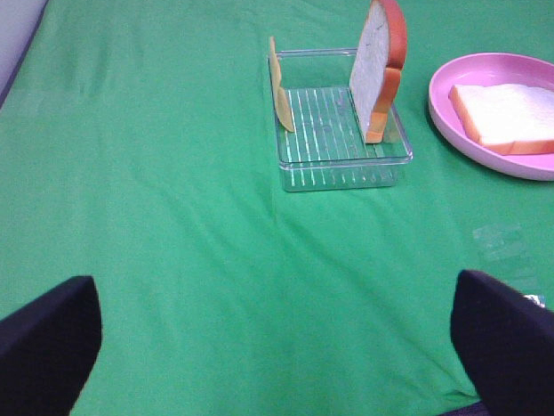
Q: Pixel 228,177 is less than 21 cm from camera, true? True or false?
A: false
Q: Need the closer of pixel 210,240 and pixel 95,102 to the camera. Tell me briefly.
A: Between pixel 95,102 and pixel 210,240, the nearer to the camera turns out to be pixel 210,240.
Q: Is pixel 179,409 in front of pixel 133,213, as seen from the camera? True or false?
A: true
